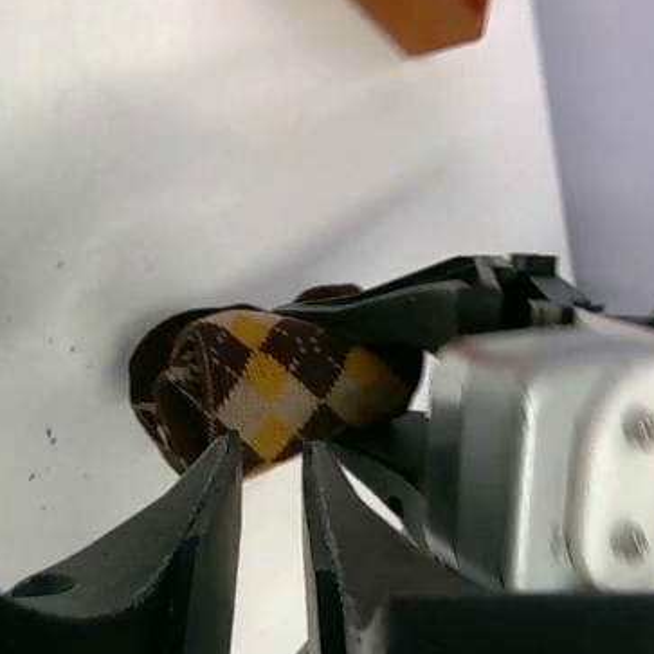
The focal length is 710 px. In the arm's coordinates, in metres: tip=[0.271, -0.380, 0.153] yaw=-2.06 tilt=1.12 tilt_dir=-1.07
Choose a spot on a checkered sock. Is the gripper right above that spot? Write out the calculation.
Checkered sock: pixel (263, 375)
Where the gripper would land: (271, 454)
Error right in the image ≈ 0.047 m
Error up in the image ≈ 0.014 m
Image right, in the arm's axes = (cos(yaw), sin(yaw)) = (cos(-2.06), sin(-2.06)) = (-0.470, -0.883)
Image up, in the arm's axes = (-sin(yaw), cos(yaw)) = (0.883, -0.470)
Move = error right · image right + error up · image up = 0.047 · (-0.470, -0.883) + 0.014 · (0.883, -0.470) = (-0.010, -0.048) m
Goal = tip + move = (0.271, -0.380) + (-0.010, -0.048) = (0.261, -0.428) m
Length of the move = √((-0.010)² + (-0.048)²) = 0.049 m
Lined up (within 0.02 m)? 0.049 ≥ 0.02, so no
